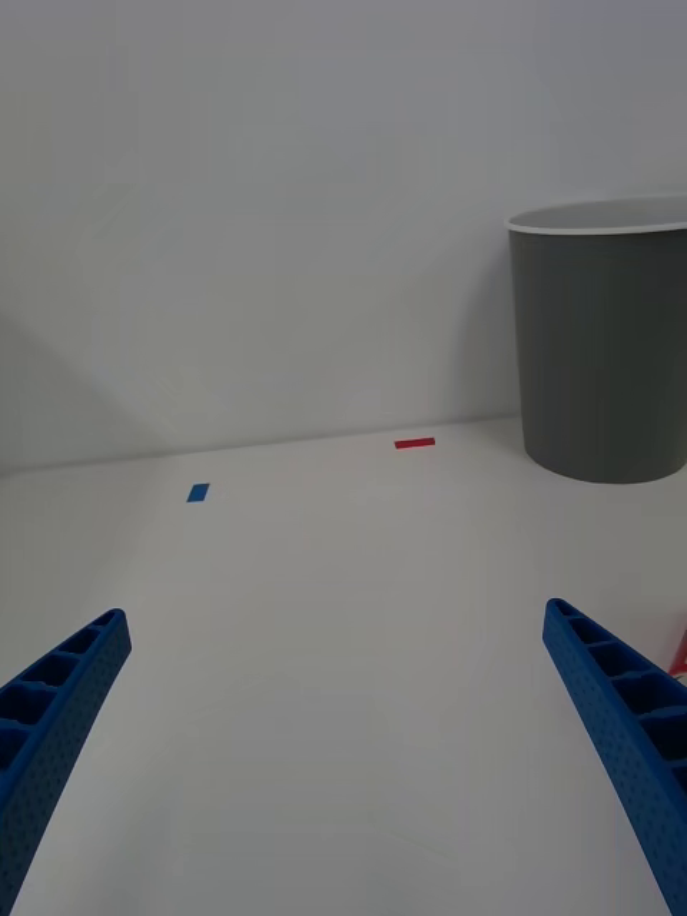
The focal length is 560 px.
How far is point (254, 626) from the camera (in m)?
0.416
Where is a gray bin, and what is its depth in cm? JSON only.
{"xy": [601, 317], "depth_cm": 44.8}
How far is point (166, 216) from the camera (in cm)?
57.0
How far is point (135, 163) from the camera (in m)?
0.546
